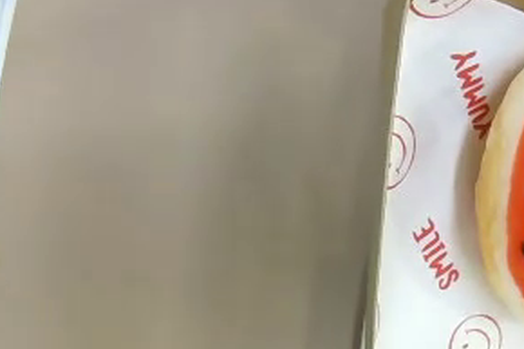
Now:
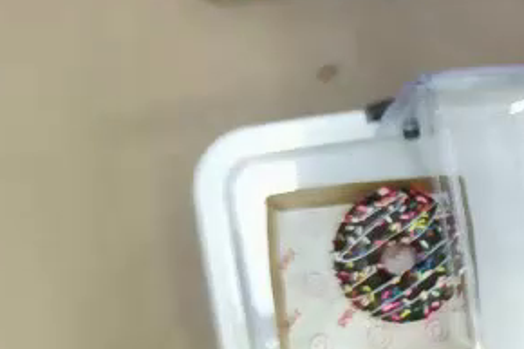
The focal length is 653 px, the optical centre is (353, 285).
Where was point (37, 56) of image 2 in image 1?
out of view
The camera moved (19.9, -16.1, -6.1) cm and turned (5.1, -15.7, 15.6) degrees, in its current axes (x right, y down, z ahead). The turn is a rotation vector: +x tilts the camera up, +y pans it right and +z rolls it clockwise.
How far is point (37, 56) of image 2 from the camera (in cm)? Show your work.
In image 1: out of view, so can't triangulate
Depth ~ 46.3 cm
